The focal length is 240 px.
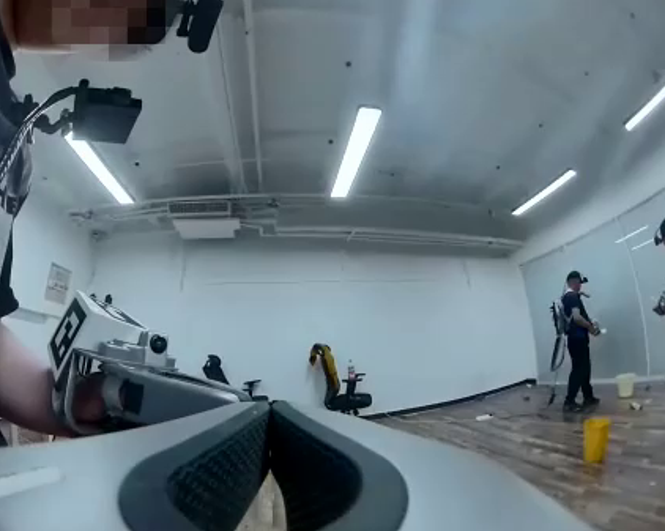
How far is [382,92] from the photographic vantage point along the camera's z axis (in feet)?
8.300

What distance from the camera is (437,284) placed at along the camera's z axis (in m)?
4.277

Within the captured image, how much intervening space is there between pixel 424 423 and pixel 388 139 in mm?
3853

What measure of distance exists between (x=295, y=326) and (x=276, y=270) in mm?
948

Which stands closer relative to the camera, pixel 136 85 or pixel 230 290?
pixel 136 85

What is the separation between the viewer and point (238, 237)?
12.339 feet

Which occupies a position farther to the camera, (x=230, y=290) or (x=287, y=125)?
(x=230, y=290)

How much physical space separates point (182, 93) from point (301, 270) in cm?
287.2

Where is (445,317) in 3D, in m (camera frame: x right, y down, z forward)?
(1.975, 0.861, 4.083)

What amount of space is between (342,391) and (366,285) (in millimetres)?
1681

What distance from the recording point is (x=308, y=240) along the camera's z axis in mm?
4013

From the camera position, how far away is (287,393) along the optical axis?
122.15 inches

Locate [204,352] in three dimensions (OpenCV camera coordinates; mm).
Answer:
(-1846, 1280, 3009)

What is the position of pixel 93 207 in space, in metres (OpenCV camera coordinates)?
(-3.293, -0.939, 2.299)

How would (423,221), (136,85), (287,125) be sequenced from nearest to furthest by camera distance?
1. (136,85)
2. (287,125)
3. (423,221)

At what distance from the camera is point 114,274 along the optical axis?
118.29 inches

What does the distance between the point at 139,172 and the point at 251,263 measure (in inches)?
86.11

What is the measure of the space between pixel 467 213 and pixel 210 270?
4940mm

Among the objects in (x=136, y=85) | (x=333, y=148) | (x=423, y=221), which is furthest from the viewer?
(x=423, y=221)

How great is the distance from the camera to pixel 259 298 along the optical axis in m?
3.487

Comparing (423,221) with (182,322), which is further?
(423,221)

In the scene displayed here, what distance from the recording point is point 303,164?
11.036ft

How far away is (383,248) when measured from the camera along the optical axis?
4.275 metres
